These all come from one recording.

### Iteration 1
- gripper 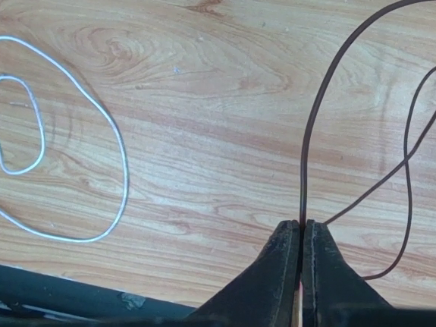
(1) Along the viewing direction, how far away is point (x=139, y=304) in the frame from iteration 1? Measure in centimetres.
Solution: In camera coordinates, point (x=139, y=304) in the frame from iteration 1 has a depth of 36.1 cm.

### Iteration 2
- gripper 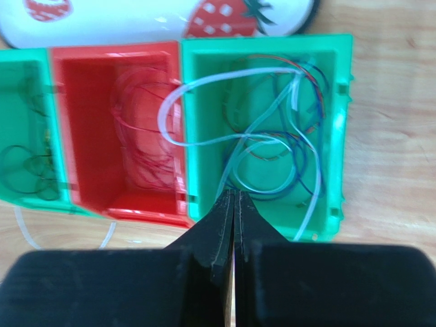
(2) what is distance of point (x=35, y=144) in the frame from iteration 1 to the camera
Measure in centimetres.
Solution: From the lens, point (x=35, y=144) in the frame from iteration 1 is about 35.6 cm away.
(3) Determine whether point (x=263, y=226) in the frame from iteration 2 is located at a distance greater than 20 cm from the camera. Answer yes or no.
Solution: no
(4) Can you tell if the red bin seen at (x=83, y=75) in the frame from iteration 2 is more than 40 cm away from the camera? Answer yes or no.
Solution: no
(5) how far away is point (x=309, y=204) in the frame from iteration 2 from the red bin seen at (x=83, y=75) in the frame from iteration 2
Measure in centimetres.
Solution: The straight-line distance between the red bin seen at (x=83, y=75) in the frame from iteration 2 and point (x=309, y=204) in the frame from iteration 2 is 25.0 cm.
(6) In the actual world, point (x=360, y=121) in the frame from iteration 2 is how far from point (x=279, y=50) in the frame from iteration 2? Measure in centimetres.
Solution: Between point (x=360, y=121) in the frame from iteration 2 and point (x=279, y=50) in the frame from iteration 2, the distance is 11.8 cm.
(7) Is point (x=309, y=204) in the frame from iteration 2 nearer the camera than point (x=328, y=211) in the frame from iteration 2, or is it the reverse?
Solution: Looking at point (x=309, y=204) in the frame from iteration 2 and point (x=328, y=211) in the frame from iteration 2, what sits nearer the lens is point (x=328, y=211) in the frame from iteration 2.
